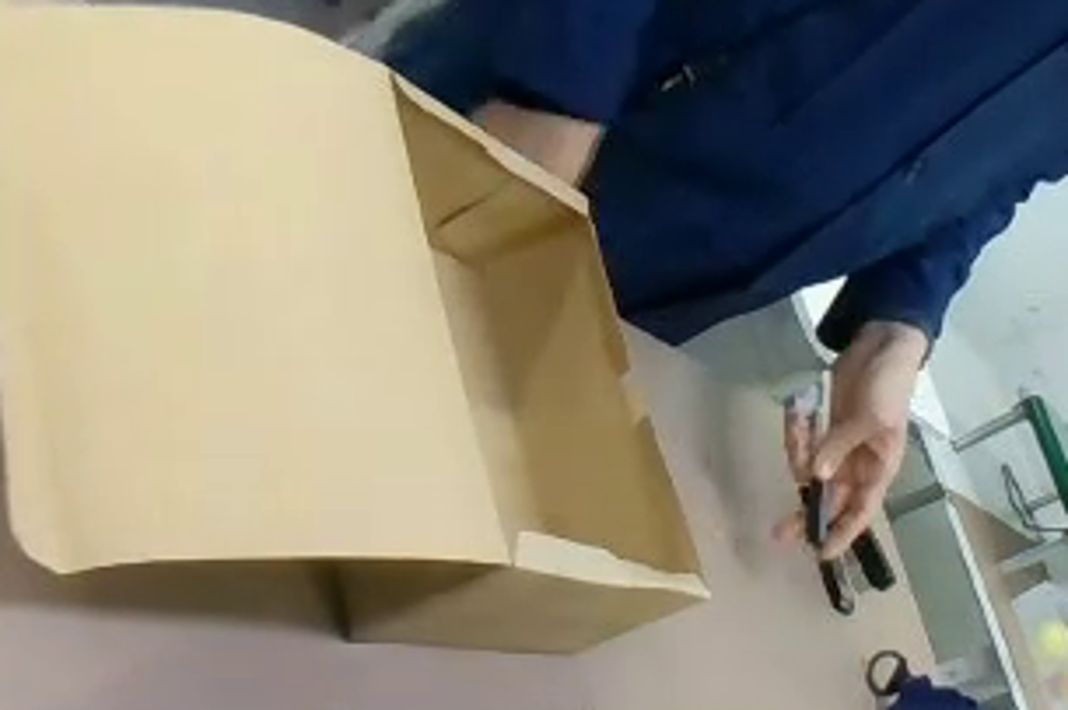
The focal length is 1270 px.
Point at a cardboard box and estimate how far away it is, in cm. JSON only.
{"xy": [309, 320], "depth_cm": 44.8}
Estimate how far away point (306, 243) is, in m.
0.463
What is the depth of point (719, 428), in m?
0.976
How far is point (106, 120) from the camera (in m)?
0.420
